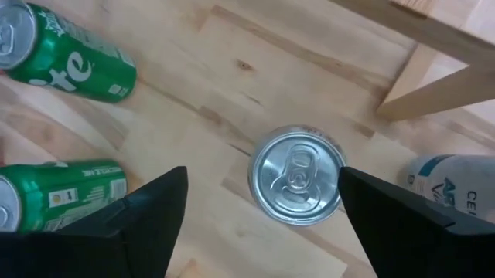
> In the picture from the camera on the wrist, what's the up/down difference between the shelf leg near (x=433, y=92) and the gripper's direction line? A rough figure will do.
3 cm up
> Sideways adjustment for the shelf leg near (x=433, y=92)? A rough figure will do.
11 cm right
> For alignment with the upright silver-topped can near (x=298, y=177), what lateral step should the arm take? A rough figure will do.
2 cm right
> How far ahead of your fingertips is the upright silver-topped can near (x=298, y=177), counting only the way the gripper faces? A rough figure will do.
3 cm
